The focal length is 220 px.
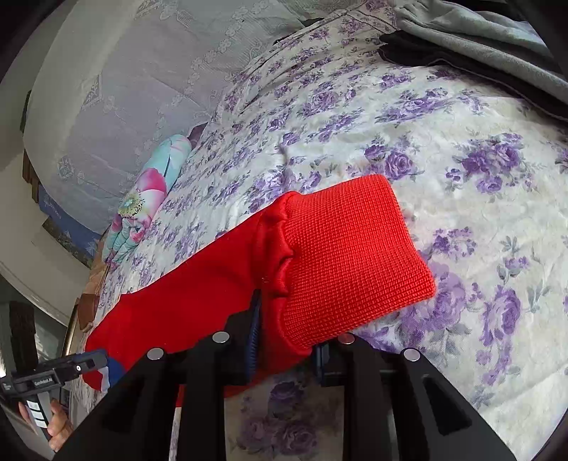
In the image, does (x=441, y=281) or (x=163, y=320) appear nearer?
(x=441, y=281)

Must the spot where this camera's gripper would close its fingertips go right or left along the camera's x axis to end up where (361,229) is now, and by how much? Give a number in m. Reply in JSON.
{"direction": "right", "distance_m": 0.028}

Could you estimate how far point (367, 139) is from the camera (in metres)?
0.16

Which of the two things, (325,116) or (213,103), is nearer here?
(325,116)

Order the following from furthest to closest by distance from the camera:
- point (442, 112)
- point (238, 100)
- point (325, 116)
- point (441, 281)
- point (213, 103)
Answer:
point (213, 103) > point (238, 100) > point (325, 116) > point (442, 112) > point (441, 281)

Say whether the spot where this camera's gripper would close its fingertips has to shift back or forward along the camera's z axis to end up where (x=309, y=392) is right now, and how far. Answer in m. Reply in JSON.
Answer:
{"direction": "back", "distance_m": 0.046}

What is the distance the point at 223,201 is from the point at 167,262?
139 mm

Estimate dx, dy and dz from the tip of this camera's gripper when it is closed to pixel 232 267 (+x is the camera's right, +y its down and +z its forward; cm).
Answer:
(-3.6, -2.0, 1.3)

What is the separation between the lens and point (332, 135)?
193mm

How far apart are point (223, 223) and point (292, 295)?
0.16 metres

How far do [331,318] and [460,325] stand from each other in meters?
0.05

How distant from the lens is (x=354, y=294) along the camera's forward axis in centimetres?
7.1

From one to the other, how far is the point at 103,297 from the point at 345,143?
0.86 meters

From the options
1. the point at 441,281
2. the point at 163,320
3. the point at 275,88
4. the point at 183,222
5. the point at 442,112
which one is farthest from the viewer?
the point at 275,88

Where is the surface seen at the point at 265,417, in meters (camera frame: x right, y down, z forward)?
(-0.010, 0.088, 0.083)

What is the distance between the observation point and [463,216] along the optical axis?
80 mm

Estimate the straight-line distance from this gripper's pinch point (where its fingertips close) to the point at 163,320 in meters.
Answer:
0.15

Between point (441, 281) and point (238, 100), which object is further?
point (238, 100)

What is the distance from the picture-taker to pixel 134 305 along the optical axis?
0.917 feet

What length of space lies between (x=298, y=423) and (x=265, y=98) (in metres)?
0.58

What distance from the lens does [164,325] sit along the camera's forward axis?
18.5 centimetres

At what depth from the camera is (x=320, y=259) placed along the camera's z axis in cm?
8.3

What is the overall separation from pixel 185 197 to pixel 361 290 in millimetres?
466

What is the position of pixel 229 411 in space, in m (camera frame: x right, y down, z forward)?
(-0.032, 0.097, 0.094)

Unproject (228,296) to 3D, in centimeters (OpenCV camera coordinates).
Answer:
(-3.8, 3.7, 14.1)

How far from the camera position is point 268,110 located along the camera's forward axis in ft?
1.38

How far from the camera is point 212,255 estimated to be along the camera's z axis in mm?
157
